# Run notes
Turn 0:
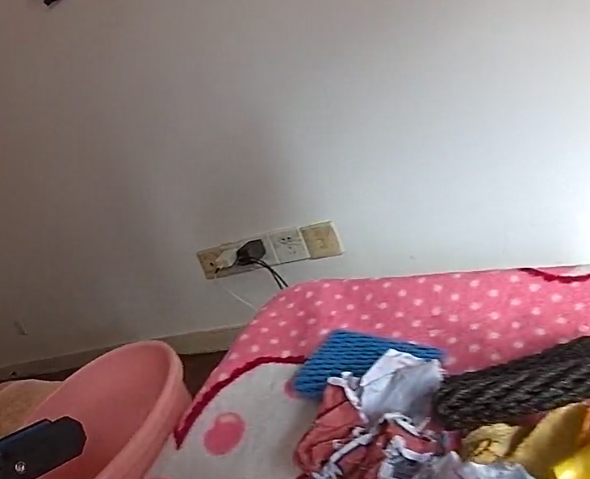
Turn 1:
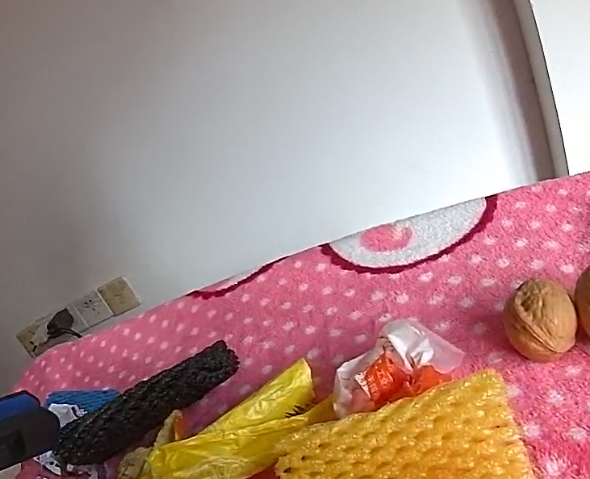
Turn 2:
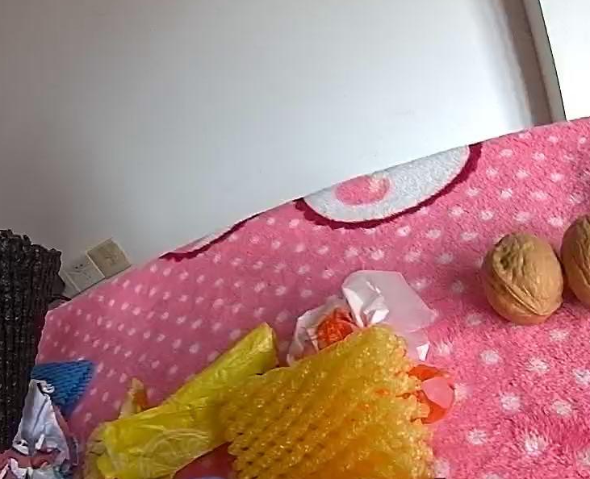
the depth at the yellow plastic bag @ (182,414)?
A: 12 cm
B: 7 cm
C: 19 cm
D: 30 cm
C
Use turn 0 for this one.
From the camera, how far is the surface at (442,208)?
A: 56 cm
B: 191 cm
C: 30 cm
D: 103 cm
D
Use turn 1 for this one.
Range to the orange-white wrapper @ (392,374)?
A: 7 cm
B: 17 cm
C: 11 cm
B
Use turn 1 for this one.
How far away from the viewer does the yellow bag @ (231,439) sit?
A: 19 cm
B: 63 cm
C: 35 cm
A
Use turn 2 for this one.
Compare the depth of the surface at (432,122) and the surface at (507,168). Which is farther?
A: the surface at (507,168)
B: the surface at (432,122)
B
